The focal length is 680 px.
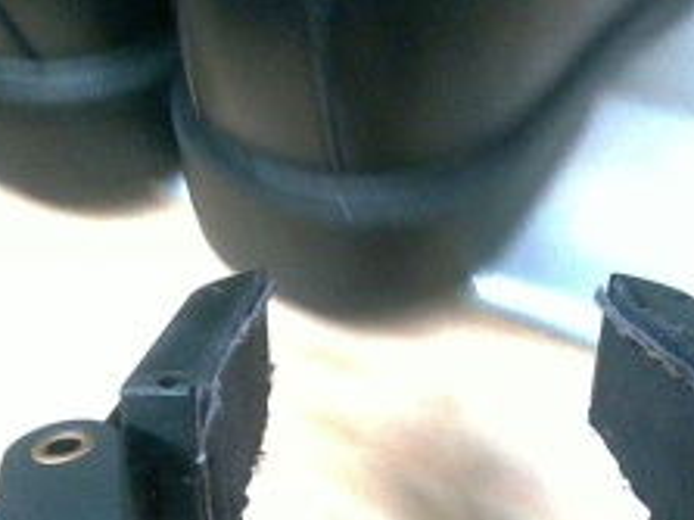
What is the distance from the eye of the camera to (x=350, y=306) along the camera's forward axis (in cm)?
15.2

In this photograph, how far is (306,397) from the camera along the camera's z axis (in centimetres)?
15.1

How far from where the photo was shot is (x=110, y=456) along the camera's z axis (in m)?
0.065

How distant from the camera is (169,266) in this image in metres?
0.173

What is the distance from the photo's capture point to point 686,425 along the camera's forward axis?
0.077m

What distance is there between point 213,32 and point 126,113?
0.050 meters

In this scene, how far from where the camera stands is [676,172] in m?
0.177

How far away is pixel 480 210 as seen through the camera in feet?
0.467

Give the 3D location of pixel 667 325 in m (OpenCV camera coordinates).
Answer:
(0.040, 0.008, 0.083)

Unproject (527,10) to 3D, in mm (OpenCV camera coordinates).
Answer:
(32, -43, 119)

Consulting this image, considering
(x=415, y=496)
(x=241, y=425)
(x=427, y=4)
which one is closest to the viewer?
(x=241, y=425)

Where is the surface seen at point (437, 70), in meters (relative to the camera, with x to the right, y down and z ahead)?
(0.016, -0.033, 0.120)

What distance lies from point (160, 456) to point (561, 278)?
0.117m

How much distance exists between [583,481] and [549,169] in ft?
0.251

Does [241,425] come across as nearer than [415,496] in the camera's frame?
Yes

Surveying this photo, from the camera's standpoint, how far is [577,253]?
0.542 ft

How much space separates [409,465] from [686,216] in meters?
0.095

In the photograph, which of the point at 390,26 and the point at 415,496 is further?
the point at 415,496

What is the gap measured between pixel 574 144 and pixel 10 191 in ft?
0.506

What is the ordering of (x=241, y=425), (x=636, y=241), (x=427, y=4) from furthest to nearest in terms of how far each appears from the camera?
(x=636, y=241)
(x=427, y=4)
(x=241, y=425)

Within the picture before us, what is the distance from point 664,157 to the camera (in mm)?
180

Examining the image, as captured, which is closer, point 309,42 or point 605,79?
point 309,42
